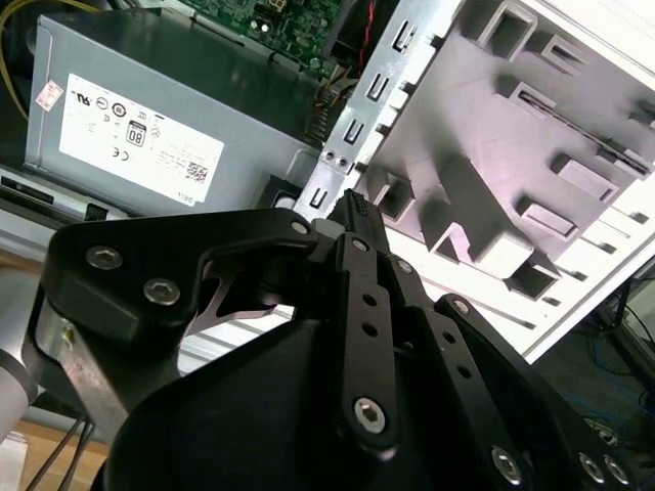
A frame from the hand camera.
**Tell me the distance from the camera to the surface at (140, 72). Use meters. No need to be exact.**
approx. 0.19 m

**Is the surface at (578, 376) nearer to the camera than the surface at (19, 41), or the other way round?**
the surface at (19, 41)

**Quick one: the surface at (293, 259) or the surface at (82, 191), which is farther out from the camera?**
the surface at (82, 191)

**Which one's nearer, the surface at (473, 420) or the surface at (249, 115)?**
the surface at (473, 420)

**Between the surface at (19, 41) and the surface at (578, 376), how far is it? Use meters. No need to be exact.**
approx. 1.97 m

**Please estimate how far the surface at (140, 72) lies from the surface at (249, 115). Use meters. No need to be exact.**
approx. 0.05 m

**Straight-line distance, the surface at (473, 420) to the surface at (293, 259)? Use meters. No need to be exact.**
approx. 0.06 m

